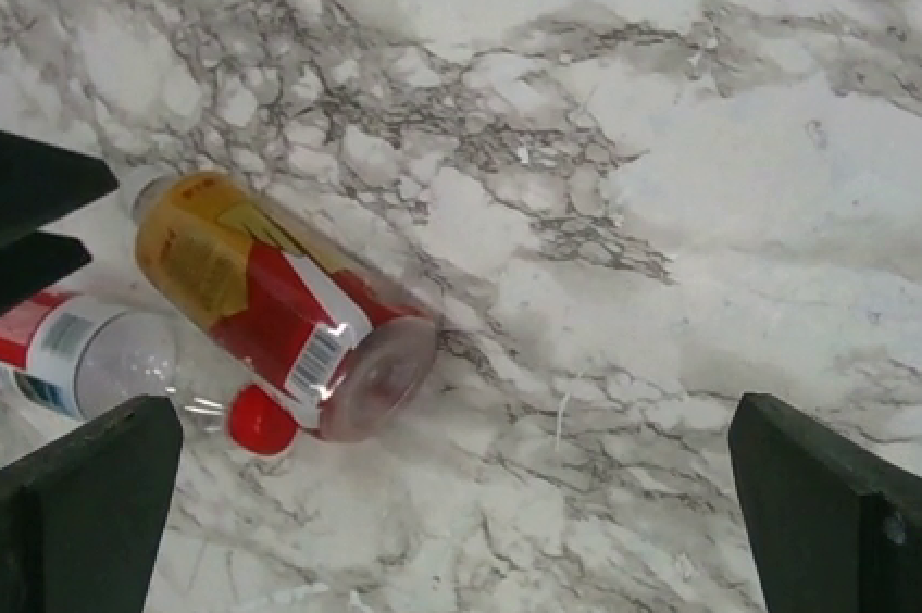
Prompt: Tell me where the bottle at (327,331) is, measured from the fingertips: x, y, z in centimetres, camera axes x right, y down, z forward.
Response: (-6.1, -0.4, 23.9)

